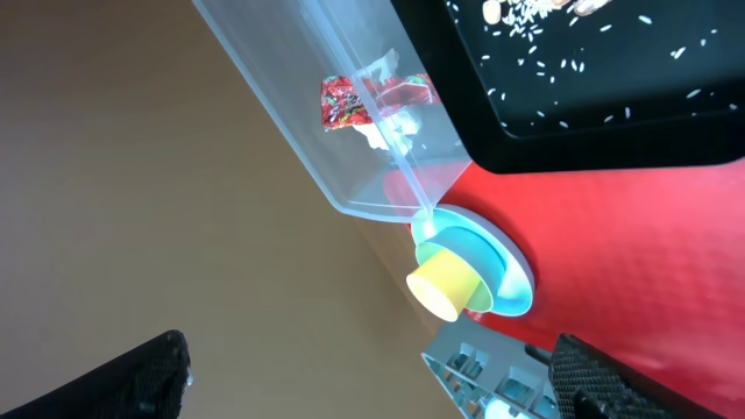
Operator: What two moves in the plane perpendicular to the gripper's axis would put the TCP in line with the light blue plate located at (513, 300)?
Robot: 17.8 cm right; 22.9 cm down
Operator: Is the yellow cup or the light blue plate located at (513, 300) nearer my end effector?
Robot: yellow cup
